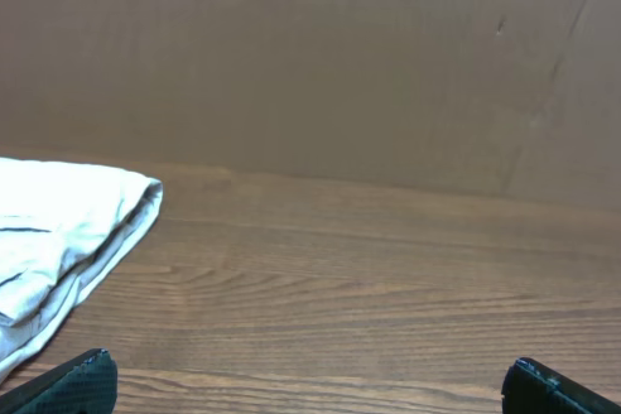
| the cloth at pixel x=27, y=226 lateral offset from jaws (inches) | 9.4 left |
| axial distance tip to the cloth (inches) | 9.2 |
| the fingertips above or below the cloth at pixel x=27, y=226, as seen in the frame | below |
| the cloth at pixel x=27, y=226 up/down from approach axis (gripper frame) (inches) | 3.0 down |
